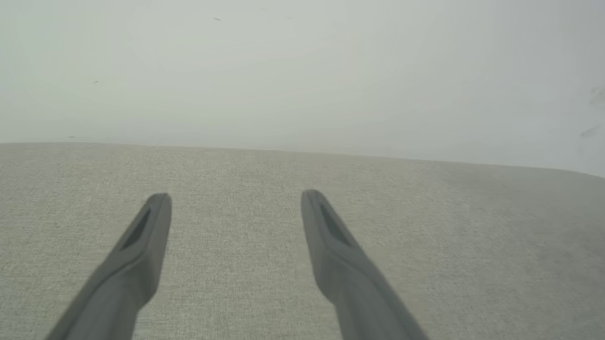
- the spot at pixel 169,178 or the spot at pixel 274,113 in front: spot at pixel 169,178
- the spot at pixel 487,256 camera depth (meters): 0.344
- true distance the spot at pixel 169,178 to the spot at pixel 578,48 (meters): 0.818
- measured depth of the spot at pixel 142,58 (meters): 0.549
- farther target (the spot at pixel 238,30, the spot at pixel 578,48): spot at pixel 578,48
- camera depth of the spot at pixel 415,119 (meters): 0.724
